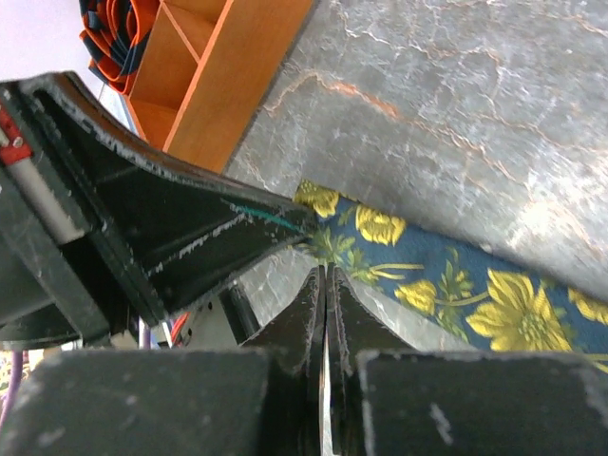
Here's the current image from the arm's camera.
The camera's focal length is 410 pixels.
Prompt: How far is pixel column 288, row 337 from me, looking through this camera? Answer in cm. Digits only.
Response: 8.5

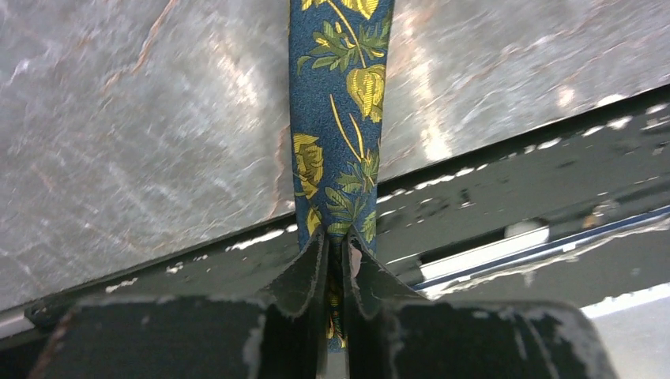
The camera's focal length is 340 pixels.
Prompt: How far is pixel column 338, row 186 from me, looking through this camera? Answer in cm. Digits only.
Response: 13.7

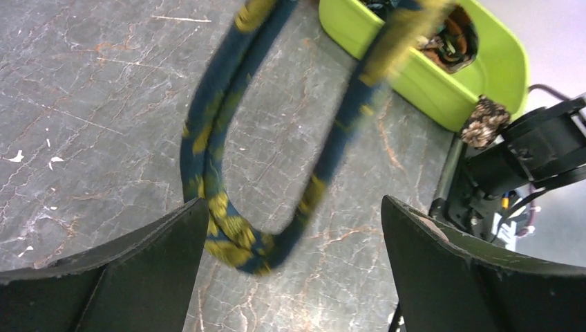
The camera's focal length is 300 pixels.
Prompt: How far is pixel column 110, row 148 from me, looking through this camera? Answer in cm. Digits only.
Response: 26.6

